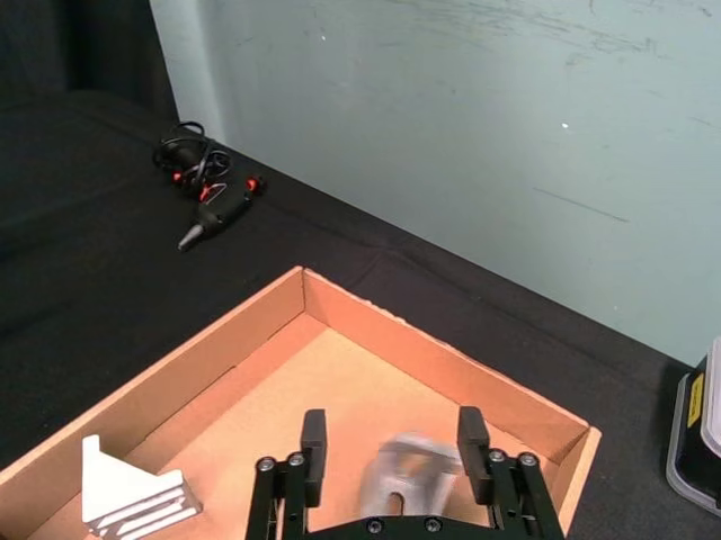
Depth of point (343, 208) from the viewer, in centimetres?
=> about 42.9 centimetres
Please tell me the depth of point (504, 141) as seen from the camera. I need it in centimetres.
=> about 58.8 centimetres
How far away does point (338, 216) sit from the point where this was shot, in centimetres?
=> about 41.9 centimetres
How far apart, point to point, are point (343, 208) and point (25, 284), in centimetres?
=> about 26.4 centimetres
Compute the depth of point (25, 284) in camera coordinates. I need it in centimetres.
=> about 32.6 centimetres
